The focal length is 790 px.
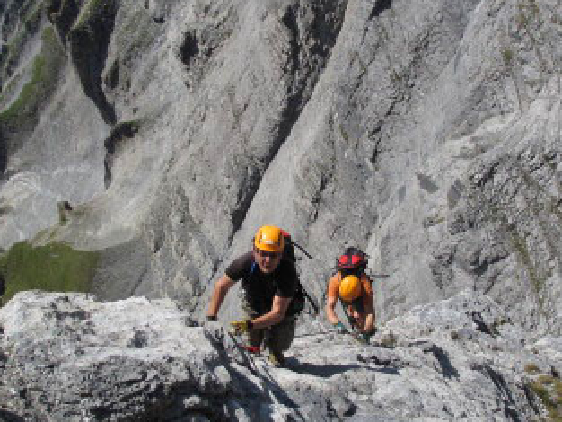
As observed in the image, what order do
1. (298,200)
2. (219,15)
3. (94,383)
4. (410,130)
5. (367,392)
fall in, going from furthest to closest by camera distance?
(219,15)
(298,200)
(410,130)
(367,392)
(94,383)

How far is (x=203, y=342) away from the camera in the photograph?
1305 cm

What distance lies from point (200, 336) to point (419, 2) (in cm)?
2943

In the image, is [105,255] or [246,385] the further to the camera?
[105,255]

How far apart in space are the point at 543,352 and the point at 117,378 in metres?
13.3

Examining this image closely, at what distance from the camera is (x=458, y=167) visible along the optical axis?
104 feet

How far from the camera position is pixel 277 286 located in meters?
15.3

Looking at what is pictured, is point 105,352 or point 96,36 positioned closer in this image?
point 105,352

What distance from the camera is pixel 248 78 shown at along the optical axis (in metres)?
53.6

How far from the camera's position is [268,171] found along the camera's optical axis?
51.4 m

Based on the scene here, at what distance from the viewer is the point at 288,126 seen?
166 feet

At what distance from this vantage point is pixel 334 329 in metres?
20.0

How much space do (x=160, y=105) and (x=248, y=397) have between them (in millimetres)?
59135

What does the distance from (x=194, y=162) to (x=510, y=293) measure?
34438 millimetres

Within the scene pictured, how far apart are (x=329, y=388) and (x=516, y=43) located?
798 inches

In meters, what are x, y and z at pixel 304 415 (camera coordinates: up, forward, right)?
(-3.84, 14.70, 0.44)

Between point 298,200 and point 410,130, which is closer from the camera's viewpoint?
point 410,130

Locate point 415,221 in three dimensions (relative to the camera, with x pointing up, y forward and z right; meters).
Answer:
(-0.47, 33.69, 5.71)

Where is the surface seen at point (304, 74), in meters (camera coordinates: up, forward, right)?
(8.36, 49.33, 1.43)

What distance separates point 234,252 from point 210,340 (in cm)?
3904

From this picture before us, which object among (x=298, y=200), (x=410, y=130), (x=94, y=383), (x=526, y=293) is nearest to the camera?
(x=94, y=383)

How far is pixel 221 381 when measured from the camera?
1231cm

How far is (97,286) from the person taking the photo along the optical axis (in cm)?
6474
